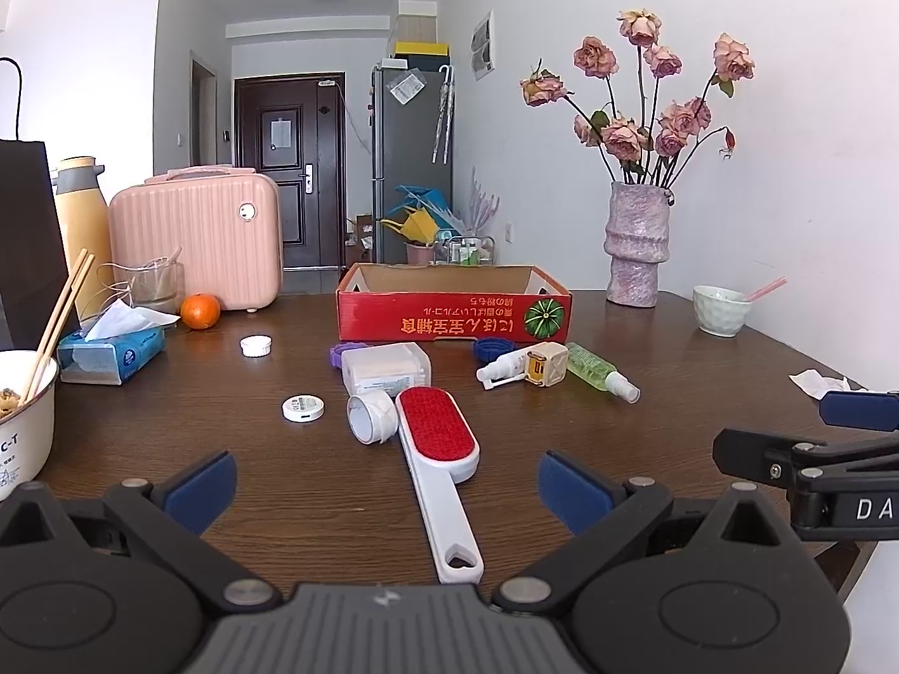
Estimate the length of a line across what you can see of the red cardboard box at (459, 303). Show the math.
Real size ≈ 32.3 cm
Edge pixels: (337, 301), (571, 305)
Size in pixels = √((571 − 337)² + (305 − 301)²) = 234 px
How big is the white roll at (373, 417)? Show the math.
Real size ≈ 4.4 cm
Edge pixels: (366, 392), (380, 442)
Size in pixels = √((380 − 366)² + (442 − 392)²) = 52 px
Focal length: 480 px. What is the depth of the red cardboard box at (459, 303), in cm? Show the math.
Distance from the camera = focal length × real size / size in pixels = 480 × 32.3 / 234 = 66.3 cm
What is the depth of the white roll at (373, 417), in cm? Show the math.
Distance from the camera = focal length × real size / size in pixels = 480 × 4.4 / 52 = 40.6 cm
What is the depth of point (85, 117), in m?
2.38
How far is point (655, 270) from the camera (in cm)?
82.4
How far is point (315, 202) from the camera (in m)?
4.87
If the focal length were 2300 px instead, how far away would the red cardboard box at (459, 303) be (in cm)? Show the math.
Distance from the camera = focal length × real size / size in pixels = 2300 × 32.3 / 234 = 317.5 cm
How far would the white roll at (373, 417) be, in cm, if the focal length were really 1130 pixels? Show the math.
Distance from the camera = focal length × real size / size in pixels = 1130 × 4.4 / 52 = 95.6 cm
